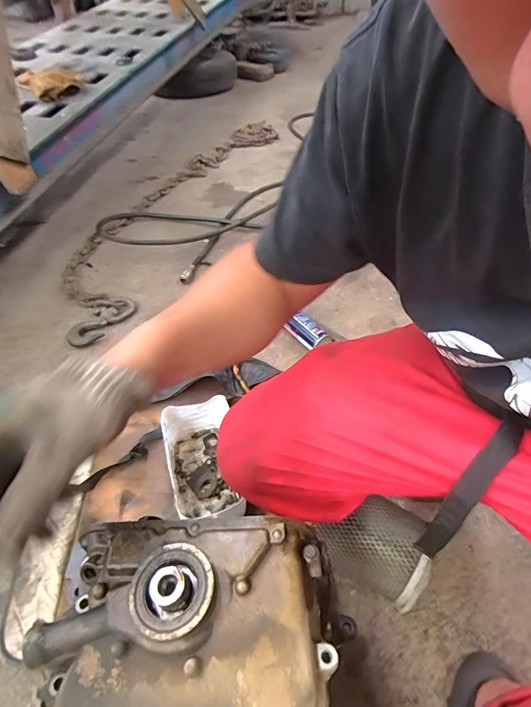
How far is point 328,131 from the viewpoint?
28.0 centimetres

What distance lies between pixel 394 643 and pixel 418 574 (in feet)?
0.44

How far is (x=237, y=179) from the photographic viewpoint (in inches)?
62.69

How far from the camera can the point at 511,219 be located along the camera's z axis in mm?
232

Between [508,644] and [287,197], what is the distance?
2.287ft

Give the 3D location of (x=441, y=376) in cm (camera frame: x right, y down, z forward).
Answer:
(19.7, 2.6, 44.3)

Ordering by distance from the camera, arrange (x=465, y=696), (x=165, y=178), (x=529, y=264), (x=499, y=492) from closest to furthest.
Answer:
(x=529, y=264)
(x=499, y=492)
(x=465, y=696)
(x=165, y=178)

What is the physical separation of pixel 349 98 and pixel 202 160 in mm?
1579

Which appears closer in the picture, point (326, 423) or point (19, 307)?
point (326, 423)

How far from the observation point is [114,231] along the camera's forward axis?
1.29 meters

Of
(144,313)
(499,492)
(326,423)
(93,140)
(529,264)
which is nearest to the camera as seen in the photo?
(529,264)

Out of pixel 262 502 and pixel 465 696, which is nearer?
pixel 262 502

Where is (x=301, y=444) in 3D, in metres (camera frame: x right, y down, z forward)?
(0.038, 0.097, 0.423)

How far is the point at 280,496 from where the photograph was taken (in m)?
0.44

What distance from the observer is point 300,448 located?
42.3cm

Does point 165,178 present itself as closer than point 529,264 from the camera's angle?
No

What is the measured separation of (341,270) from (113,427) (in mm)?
243

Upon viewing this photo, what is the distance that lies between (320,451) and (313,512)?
0.291ft

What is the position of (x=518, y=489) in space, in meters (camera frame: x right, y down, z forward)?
(0.211, 0.114, 0.330)

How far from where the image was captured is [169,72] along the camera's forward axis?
5.704 ft

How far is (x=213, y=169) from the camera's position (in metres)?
1.62

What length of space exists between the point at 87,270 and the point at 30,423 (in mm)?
1073

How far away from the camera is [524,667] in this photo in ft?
1.84
